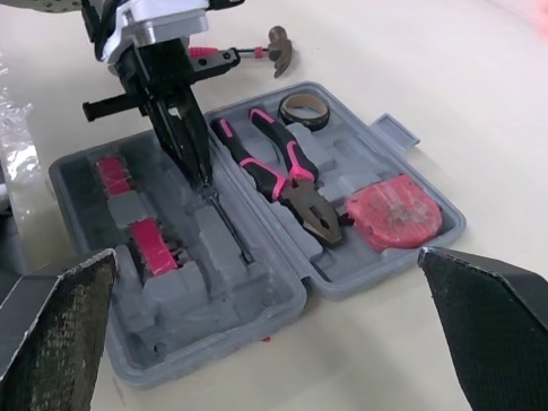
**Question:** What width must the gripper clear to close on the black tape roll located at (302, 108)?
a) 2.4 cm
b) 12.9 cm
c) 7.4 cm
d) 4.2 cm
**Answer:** d

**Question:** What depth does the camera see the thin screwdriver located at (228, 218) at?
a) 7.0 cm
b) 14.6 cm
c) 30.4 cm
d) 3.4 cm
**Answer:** c

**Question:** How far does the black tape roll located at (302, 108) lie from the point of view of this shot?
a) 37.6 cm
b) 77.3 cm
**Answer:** a

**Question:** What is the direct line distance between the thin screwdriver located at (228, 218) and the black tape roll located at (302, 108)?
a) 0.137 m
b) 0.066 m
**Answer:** a

